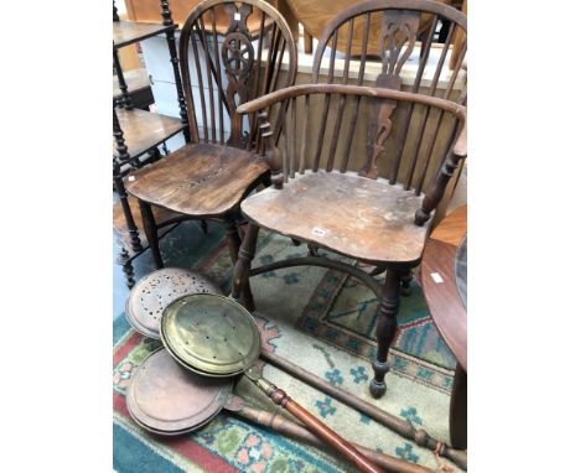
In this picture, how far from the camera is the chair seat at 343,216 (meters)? 1.40 meters
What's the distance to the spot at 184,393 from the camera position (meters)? 1.41 meters
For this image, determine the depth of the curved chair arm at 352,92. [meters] 1.47 meters
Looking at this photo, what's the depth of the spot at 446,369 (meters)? 1.55 meters
